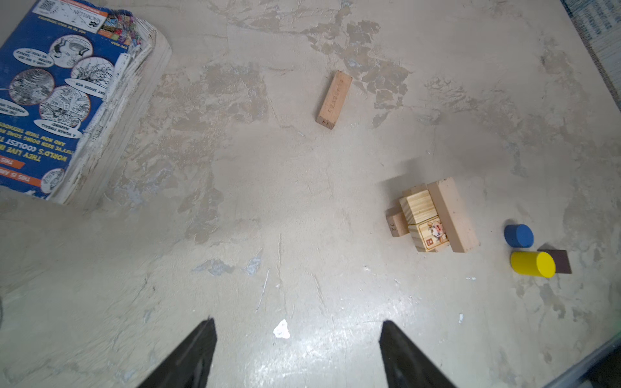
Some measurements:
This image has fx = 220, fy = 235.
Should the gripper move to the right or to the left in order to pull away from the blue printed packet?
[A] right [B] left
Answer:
A
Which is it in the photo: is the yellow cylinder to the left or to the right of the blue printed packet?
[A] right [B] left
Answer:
A
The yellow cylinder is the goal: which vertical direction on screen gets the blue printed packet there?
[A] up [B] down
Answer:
B
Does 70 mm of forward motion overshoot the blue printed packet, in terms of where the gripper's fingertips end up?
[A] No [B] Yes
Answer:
A
